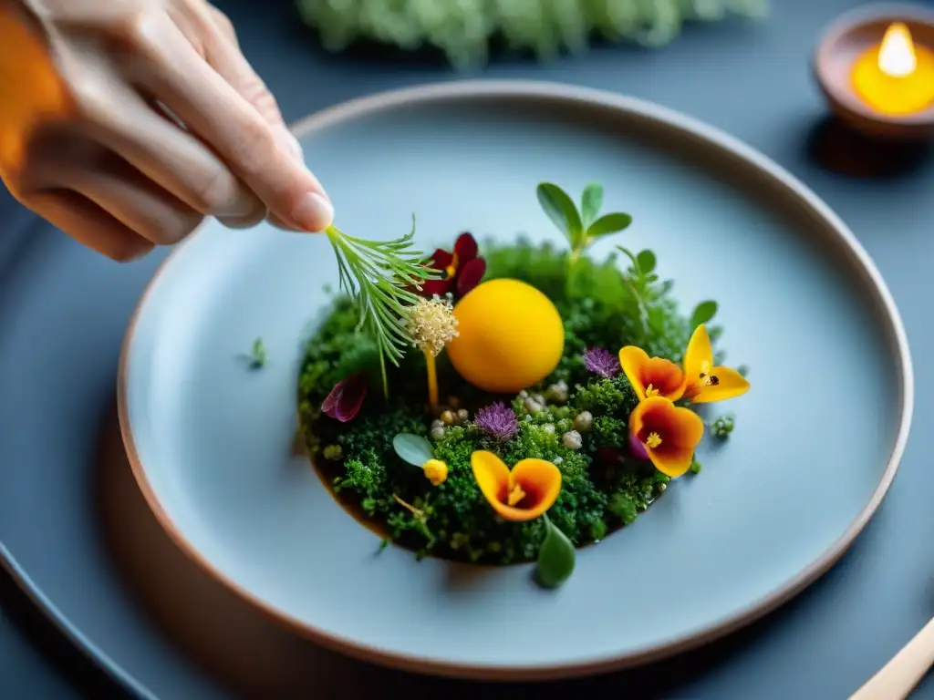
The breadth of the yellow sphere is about 3.7 cm.
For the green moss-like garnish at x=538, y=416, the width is 13.2 cm.
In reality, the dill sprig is 2.9 cm wide.
